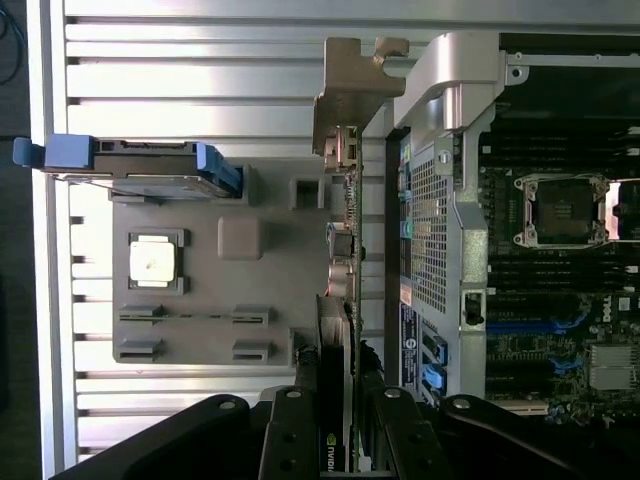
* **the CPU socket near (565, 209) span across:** 3.2 in
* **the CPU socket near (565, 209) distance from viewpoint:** 15.4 in
